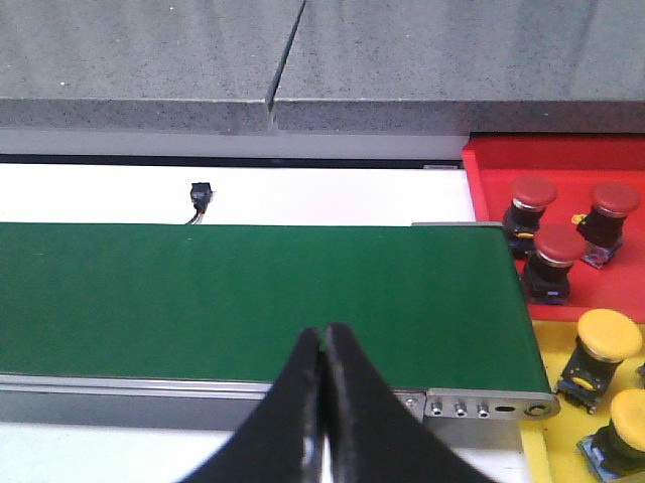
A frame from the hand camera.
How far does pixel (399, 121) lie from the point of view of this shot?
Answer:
53.9cm.
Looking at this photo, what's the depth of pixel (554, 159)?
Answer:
About 56.2cm.
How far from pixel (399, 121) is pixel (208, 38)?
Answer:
~29.9cm
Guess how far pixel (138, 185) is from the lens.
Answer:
Around 59.6cm.
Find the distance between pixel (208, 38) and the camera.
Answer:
66.4cm or so.
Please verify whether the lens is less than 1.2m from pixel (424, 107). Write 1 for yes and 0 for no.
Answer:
1
